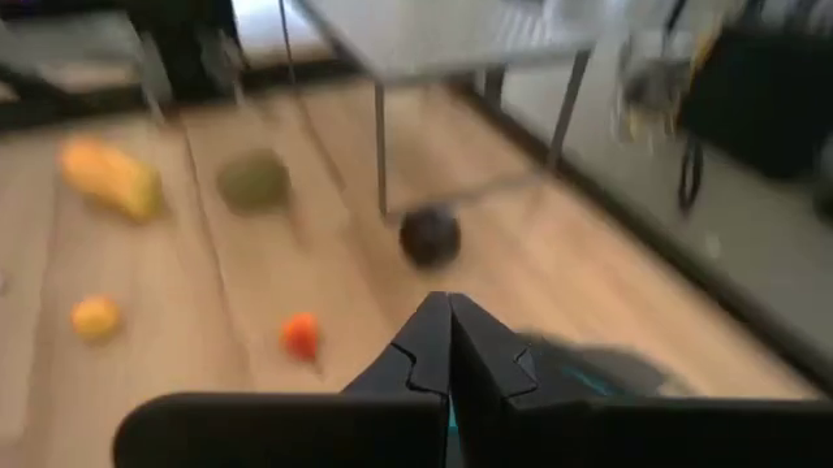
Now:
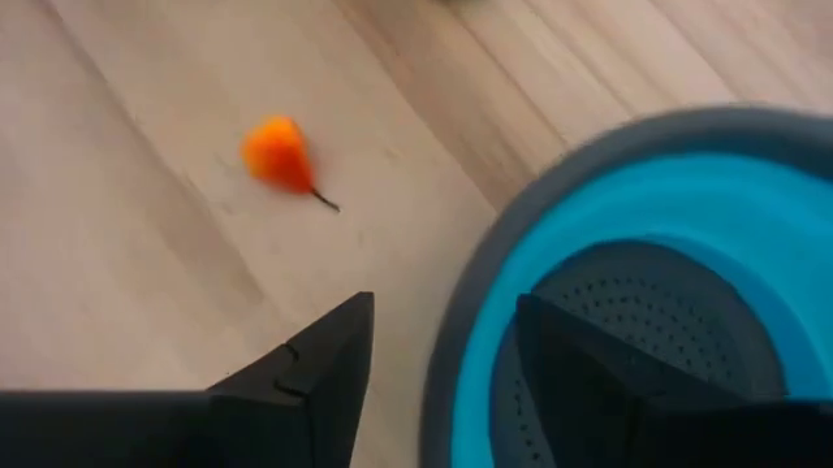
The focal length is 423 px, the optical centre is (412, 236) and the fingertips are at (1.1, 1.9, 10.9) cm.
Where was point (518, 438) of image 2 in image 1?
out of view
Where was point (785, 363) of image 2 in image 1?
out of view
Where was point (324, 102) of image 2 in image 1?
[335, 312]
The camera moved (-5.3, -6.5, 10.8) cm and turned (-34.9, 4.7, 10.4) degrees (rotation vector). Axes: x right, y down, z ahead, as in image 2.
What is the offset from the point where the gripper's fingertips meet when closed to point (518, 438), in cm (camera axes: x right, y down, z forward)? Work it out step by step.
In image 1: out of view, so can't triangulate
Estimated depth ~ 17.3 cm
Right of the camera = (x - centre x) * depth / focal length = (518 - 412) * 17.3 / 423 = 4.3 cm
Down from the camera = (y - centre y) * depth / focal length = (438 - 236) * 17.3 / 423 = 8.3 cm
From the fingertips = (right, down, depth) - fingertips = (4.3, 8.3, 17.3) - (1.1, 1.9, 10.9) = (3.2, 6.4, 6.4) cm
Would closing now pinch that exact spot? no
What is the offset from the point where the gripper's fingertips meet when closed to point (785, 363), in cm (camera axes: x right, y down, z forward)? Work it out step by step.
In image 1: out of view, so can't triangulate
Estimated depth ~ 18.6 cm
Right of the camera ~ 16.6 cm
Down from the camera ~ 5.7 cm
From the fingertips = (right, down, depth) - fingertips = (16.6, 5.7, 18.6) - (1.1, 1.9, 10.9) = (15.5, 3.8, 7.7) cm
Would closing now pinch that exact spot? no
